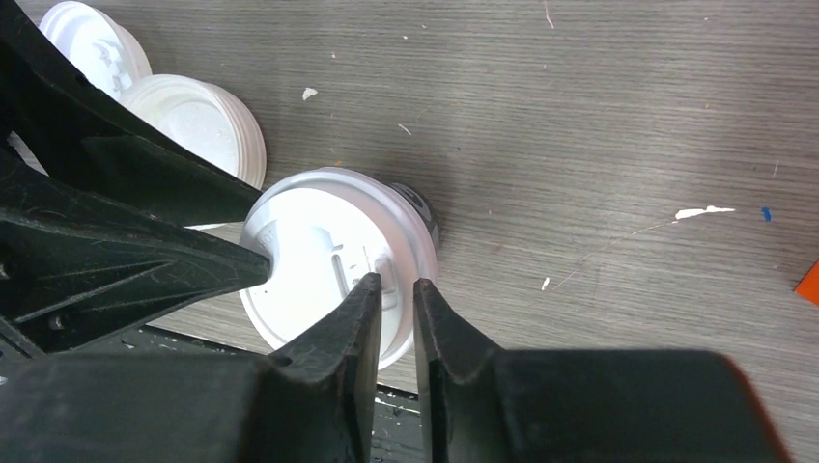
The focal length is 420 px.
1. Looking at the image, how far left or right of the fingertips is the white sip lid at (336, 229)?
left by 2.3cm
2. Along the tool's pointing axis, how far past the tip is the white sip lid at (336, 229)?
roughly 2.2cm
